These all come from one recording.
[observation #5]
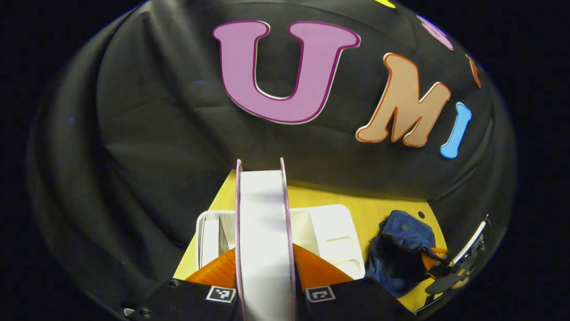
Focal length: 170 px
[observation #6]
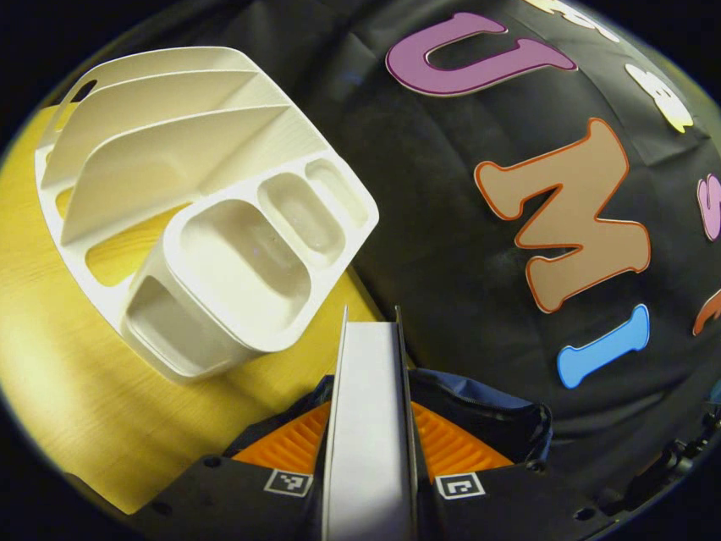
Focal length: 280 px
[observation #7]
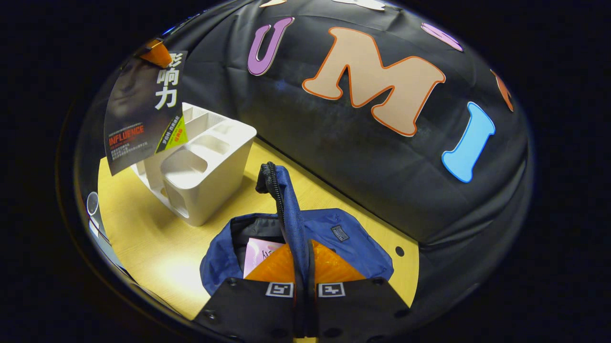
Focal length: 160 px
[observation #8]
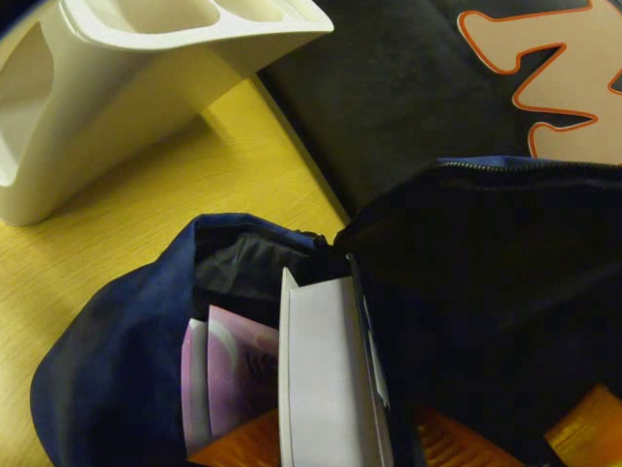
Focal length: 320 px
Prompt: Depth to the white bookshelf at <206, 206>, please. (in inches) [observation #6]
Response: 5.4

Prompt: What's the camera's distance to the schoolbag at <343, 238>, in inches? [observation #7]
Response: 13.7

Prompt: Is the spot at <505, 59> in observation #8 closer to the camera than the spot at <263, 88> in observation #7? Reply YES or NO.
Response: YES

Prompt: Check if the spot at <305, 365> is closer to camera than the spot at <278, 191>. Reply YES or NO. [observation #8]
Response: YES

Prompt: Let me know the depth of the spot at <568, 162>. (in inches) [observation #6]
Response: 11.8

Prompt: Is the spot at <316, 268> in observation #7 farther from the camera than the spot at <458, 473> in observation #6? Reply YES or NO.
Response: YES

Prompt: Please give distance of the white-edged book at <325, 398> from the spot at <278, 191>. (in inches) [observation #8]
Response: 13.7

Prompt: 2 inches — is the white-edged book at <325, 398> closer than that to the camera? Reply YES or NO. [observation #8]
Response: NO

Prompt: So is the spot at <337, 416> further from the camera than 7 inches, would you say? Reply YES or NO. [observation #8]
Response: NO

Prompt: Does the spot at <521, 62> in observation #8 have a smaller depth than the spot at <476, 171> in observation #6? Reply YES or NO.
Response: YES

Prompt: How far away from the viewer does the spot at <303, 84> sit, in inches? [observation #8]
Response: 16.9

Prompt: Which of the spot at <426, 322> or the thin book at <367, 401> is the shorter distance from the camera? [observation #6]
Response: thin book at <367, 401>

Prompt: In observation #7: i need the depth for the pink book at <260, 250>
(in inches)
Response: 9.4

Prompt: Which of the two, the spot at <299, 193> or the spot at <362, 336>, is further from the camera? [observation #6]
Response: spot at <299, 193>

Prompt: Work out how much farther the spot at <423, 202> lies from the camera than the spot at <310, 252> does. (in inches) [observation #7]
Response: 11.8

